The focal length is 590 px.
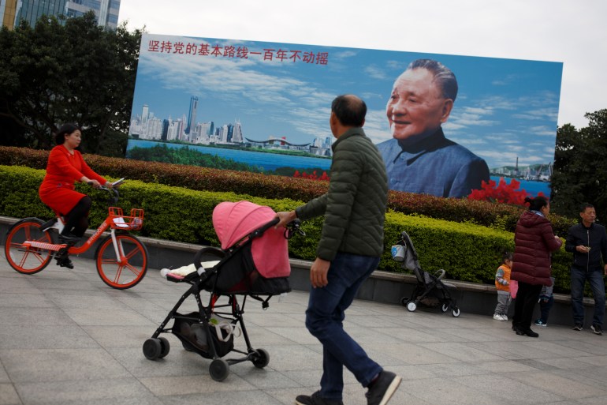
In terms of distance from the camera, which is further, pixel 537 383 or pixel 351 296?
pixel 537 383

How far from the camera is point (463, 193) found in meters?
22.0

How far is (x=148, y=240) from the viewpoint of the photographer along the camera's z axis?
8.73 m

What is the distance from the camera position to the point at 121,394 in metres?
3.37

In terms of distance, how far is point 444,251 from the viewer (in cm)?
888

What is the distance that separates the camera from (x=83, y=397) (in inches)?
128

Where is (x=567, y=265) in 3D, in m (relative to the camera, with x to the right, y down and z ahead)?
(4.18, 1.00, 9.37)

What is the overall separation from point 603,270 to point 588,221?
3.12 ft

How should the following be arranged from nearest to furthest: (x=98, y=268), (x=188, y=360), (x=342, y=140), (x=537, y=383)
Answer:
1. (x=342, y=140)
2. (x=188, y=360)
3. (x=537, y=383)
4. (x=98, y=268)

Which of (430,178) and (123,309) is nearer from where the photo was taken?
(123,309)

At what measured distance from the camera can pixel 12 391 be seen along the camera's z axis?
3168 millimetres

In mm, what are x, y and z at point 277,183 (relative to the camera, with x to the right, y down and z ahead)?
(-457, -327, 10242)

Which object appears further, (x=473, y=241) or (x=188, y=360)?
(x=473, y=241)

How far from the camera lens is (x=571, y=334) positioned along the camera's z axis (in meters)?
8.59

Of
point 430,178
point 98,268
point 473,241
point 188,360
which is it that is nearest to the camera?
point 188,360

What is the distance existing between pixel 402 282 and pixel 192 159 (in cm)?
1743

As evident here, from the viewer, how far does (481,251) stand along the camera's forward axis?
29.5 feet

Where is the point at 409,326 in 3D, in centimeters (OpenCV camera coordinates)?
(127, 149, 712)

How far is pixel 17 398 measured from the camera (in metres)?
3.10

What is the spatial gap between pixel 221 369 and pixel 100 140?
2805 centimetres

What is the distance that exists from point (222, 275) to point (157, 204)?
536 centimetres

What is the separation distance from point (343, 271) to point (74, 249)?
464 cm

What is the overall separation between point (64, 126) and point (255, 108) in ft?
59.1
